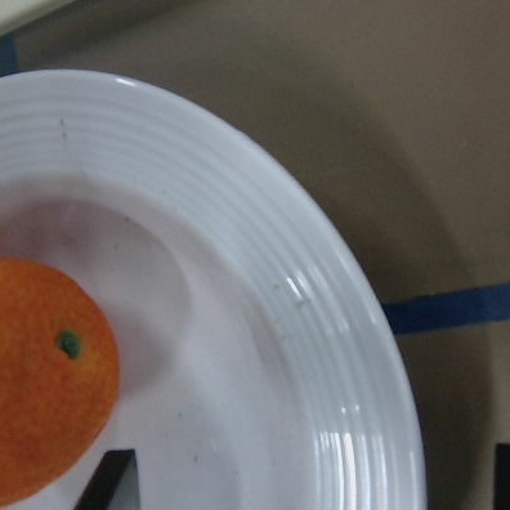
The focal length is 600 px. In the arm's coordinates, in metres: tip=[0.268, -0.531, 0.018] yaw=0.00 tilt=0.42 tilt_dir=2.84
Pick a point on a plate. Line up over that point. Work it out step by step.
Plate: pixel (267, 415)
Spot straight below the gripper: (312, 460)
Error right in the picture ≈ -0.016 m
Error up in the picture ≈ 0.009 m
Picture right, in the arm's axes = (cos(yaw), sin(yaw)) = (cos(0.00), sin(0.00)) = (1.000, 0.000)
Picture up, in the arm's axes = (-sin(yaw), cos(yaw)) = (0.000, 1.000)
Move = error right × picture right + error up × picture up = -0.016 × (1.000, 0.000) + 0.009 × (0.000, 1.000) = (-0.016, 0.009) m
Goal = tip + move = (0.268, -0.531) + (-0.016, 0.009) = (0.252, -0.522) m
Length of the move = √((-0.016)² + 0.009²) = 0.018 m
Lined up already (within 0.02 m)? 0.018 < 0.02, so yes
